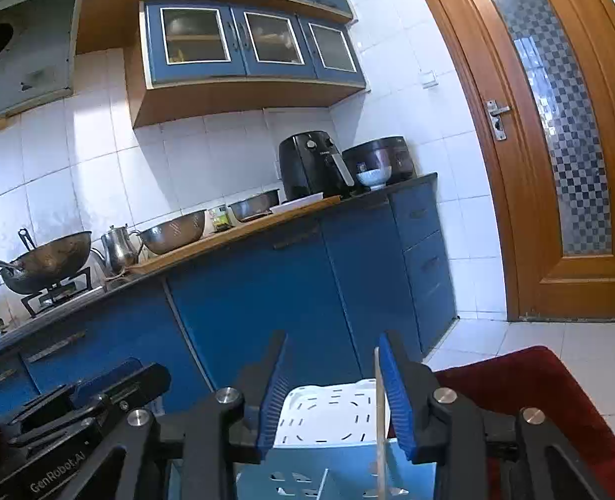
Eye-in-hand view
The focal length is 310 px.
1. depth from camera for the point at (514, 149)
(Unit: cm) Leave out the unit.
104
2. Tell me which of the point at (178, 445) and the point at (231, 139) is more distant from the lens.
point at (231, 139)
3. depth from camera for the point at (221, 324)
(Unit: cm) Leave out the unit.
69
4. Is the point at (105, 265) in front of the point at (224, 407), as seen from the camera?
no
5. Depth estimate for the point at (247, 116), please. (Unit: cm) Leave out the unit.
136
